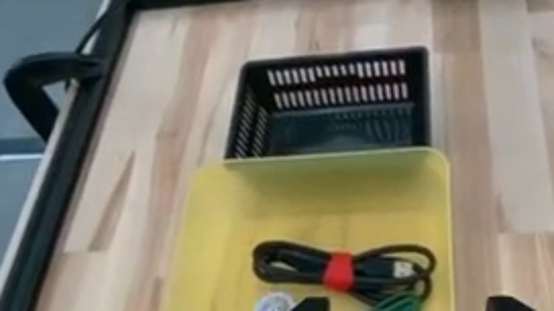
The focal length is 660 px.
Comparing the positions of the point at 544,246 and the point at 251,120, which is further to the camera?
the point at 251,120

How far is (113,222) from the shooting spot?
1.861 feet

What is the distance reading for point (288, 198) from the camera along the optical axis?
519 mm

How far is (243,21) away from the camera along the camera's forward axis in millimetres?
690

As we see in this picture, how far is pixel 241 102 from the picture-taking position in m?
0.551

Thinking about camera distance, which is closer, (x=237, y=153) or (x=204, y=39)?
(x=237, y=153)

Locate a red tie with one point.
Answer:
(347, 267)

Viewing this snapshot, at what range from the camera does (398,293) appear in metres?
0.444

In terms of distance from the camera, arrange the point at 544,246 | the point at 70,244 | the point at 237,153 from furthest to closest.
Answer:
the point at 70,244 > the point at 237,153 > the point at 544,246

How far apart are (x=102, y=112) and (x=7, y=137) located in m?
1.457

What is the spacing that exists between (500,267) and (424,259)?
54 mm

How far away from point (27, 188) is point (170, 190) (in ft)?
4.553

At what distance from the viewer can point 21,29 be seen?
7.563 feet

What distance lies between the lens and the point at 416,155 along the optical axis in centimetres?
45.6

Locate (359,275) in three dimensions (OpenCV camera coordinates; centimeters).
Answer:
(5.8, 8.4, 45.4)

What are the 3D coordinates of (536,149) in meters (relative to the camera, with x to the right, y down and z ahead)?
(0.206, -0.005, 0.506)

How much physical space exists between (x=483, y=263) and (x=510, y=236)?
0.097 ft

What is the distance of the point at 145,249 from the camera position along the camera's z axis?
542mm
